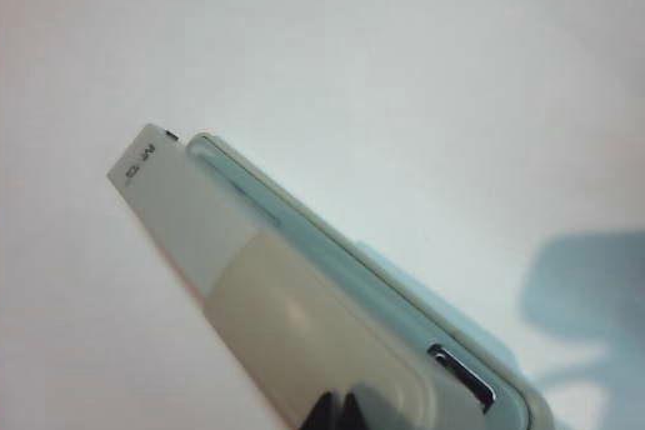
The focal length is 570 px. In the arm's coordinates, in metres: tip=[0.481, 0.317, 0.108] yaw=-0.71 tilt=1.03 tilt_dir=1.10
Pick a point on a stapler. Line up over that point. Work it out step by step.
Stapler: at (318, 319)
Spot straight below the gripper: (362, 410)
Offset right in the picture ≈ -0.011 m
Offset up in the picture ≈ 0.017 m
Picture right, in the arm's axes = (cos(yaw), sin(yaw)) = (cos(-0.71), sin(-0.71)) = (0.758, -0.652)
Picture up, in the arm's axes = (-sin(yaw), cos(yaw)) = (0.652, 0.758)
Move = offset right · picture right + offset up · picture up = -0.011 · (0.758, -0.652) + 0.017 · (0.652, 0.758) = (0.003, 0.020) m
Target = tip + move = (0.481, 0.317) + (0.003, 0.020) = (0.484, 0.337) m
Length of the move = √(0.003² + 0.020²) = 0.02022 m
Already lined up (within 0.02 m)? 0.02022 ≥ 0.02, so no
